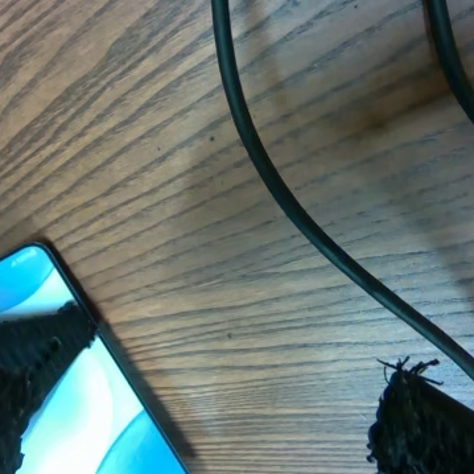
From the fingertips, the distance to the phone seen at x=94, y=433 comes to 15.7 cm.
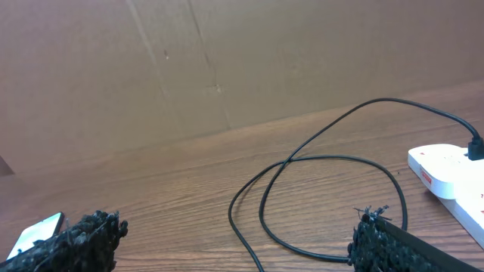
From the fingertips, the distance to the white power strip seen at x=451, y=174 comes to 28.3 cm.
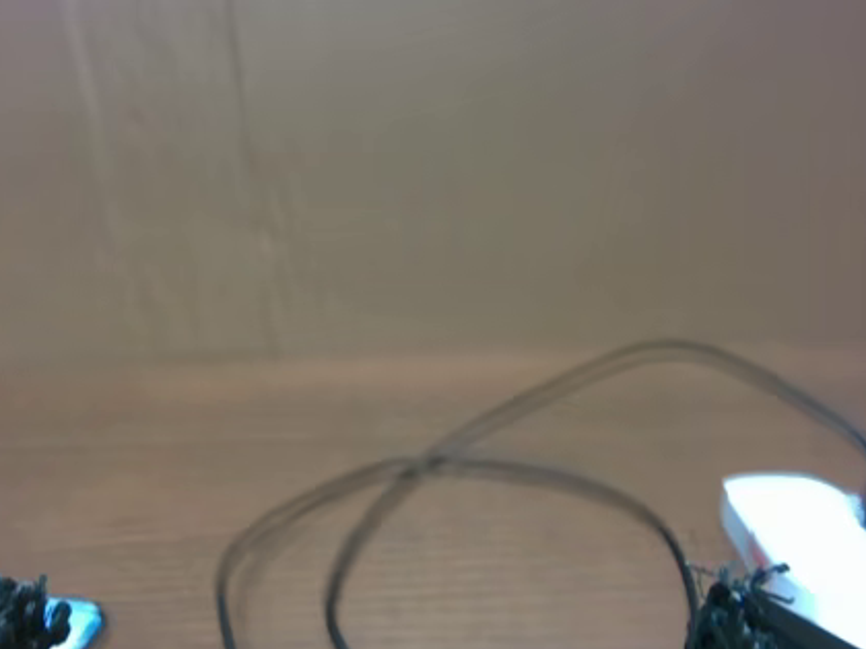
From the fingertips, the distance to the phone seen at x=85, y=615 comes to 31.6 cm.
